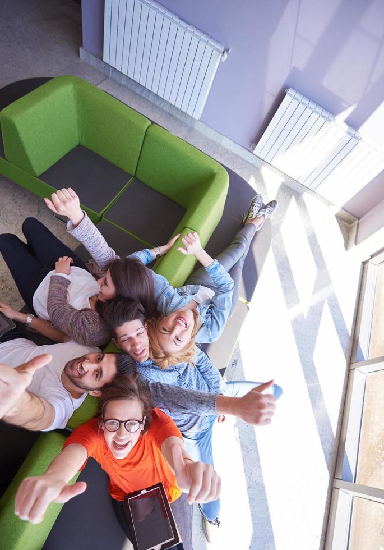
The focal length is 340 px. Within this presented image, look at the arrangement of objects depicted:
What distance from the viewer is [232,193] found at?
3.30 meters

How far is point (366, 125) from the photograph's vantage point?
138 inches

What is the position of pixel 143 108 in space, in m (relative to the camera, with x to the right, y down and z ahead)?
(-0.62, -2.13, 4.36)

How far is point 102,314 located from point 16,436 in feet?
2.86

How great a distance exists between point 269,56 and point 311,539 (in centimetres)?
440

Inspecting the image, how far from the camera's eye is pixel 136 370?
1966 millimetres

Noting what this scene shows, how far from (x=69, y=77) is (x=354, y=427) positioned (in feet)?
12.7

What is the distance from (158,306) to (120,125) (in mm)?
1557

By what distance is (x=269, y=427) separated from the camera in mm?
3057

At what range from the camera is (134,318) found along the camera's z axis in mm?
1891

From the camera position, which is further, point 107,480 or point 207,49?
point 207,49

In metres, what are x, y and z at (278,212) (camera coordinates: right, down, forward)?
(1.04, -0.75, 4.11)

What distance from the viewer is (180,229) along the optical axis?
2.65m

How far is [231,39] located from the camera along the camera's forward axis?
3.49 metres

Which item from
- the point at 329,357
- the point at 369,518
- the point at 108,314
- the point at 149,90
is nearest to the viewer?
the point at 108,314

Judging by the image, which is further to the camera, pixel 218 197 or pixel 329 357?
pixel 329 357

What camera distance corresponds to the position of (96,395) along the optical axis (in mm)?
1813

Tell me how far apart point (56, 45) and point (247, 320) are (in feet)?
13.9

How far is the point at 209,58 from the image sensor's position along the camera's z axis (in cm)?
360

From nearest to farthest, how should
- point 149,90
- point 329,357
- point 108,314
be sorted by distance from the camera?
point 108,314 → point 329,357 → point 149,90

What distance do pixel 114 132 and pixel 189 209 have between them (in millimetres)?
922

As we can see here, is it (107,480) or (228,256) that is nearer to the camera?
(107,480)

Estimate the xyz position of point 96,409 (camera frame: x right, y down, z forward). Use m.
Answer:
(-0.53, 0.75, 1.90)
